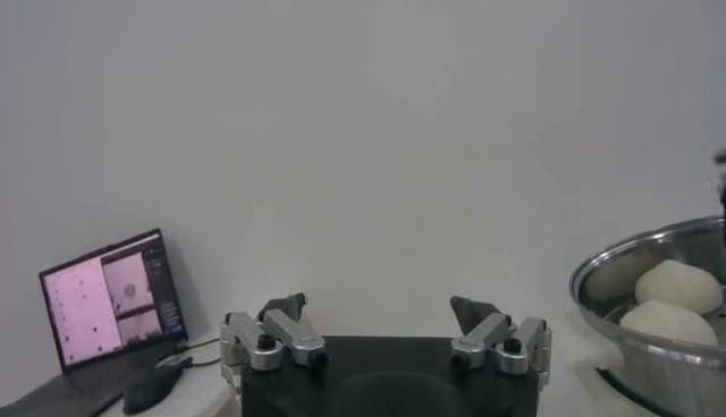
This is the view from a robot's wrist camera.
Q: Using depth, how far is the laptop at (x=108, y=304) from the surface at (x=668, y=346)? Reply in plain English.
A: ~39.5 inches
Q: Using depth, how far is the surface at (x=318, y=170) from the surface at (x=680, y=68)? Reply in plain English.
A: ~25.1 inches
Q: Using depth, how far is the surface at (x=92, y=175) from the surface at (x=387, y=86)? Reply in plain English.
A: ~28.5 inches
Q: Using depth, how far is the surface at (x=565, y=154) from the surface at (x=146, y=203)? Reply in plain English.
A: ~34.6 inches
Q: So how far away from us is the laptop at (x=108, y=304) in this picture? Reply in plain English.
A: Maybe 33.4 inches.
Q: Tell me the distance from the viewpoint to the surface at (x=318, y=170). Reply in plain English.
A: The depth is 29.7 inches.
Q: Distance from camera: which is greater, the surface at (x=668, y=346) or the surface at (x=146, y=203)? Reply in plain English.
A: The surface at (x=146, y=203) is farther.
